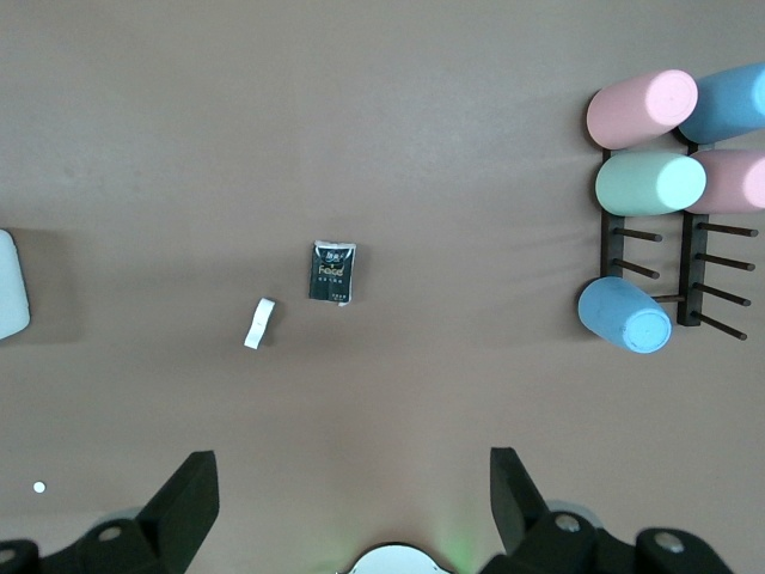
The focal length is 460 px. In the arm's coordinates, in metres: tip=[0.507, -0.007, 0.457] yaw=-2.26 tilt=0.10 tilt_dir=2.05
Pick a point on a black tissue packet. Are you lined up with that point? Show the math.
Black tissue packet: pixel (332, 257)
Going straight down, the gripper lands at: (387, 262)
Offset right in the picture ~ -0.068 m
Offset up in the picture ~ 0.012 m
Picture right, in the arm's axes = (cos(yaw), sin(yaw)) = (cos(-2.26), sin(-2.26)) = (-0.636, -0.772)
Picture up, in the arm's axes = (-sin(yaw), cos(yaw)) = (0.772, -0.636)
Move = offset right * picture right + offset up * picture up = -0.068 * (-0.636, -0.772) + 0.012 * (0.772, -0.636) = (0.053, 0.045) m
New position = tip + move = (0.507, -0.007) + (0.053, 0.045) = (0.560, 0.038) m
Distance to move = sqrt(0.053**2 + 0.045**2) = 0.070 m
Lined up (within 0.02 m)? 0.070 >= 0.02, so no
